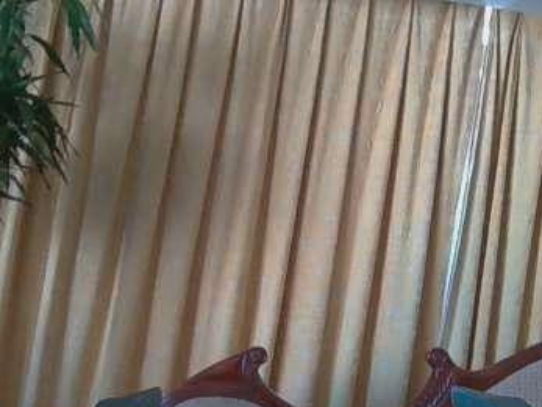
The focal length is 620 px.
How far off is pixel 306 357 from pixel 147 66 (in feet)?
4.345

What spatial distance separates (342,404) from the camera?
235.1 centimetres

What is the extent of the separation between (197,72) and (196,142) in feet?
0.938

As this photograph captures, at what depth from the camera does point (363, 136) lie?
249.5cm

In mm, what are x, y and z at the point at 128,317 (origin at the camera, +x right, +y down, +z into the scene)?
(-562, 452, 2406)

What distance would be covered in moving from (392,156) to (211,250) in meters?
0.813

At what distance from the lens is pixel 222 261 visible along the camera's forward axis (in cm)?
242.6

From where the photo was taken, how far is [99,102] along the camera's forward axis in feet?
8.215

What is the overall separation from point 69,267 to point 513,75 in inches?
76.77

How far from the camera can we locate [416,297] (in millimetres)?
2376

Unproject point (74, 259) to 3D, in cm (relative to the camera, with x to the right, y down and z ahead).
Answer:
(-77.5, 22.3, 241.7)

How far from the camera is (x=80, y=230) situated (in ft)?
7.989

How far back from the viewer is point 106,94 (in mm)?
2509

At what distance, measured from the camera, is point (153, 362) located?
2.381 meters

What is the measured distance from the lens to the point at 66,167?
2407 mm

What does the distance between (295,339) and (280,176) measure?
645 mm

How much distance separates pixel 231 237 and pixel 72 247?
0.628 meters

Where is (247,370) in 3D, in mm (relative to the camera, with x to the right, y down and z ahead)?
(-72, 512, 1848)
